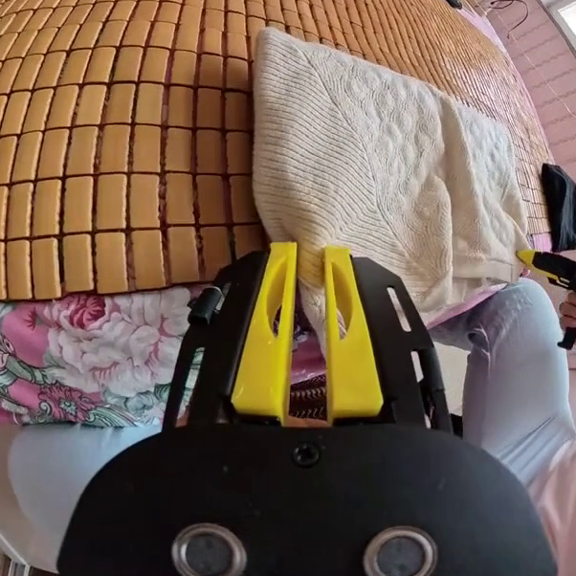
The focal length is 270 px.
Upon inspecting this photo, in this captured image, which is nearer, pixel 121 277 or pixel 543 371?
pixel 121 277

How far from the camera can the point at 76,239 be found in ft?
0.46

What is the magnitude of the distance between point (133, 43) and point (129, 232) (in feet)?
0.54

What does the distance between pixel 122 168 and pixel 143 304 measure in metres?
0.09

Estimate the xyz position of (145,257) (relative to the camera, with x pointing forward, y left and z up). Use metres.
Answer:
(0.161, 0.092, 0.016)

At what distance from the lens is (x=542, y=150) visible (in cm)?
58.8

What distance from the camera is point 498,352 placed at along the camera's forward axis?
34.8cm

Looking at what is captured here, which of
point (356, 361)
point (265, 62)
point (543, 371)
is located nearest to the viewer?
point (356, 361)

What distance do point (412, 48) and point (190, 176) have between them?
45.0 cm

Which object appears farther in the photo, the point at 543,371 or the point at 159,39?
the point at 543,371

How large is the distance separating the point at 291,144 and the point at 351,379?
0.14m

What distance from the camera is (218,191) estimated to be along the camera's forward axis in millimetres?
182

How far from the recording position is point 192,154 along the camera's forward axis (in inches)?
6.85

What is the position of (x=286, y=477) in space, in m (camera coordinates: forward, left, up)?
(0.049, 0.001, -0.039)

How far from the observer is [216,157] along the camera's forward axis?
0.594ft

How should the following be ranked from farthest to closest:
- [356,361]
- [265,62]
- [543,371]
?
[543,371]
[265,62]
[356,361]

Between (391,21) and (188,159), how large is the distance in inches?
17.69

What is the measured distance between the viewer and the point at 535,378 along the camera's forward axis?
28.2cm

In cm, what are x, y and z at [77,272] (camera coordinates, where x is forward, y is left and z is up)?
(14.1, 13.2, 0.4)

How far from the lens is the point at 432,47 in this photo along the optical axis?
0.33 meters

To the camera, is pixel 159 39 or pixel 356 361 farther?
pixel 159 39

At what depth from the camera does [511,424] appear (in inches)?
10.20

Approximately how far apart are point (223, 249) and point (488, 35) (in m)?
1.32
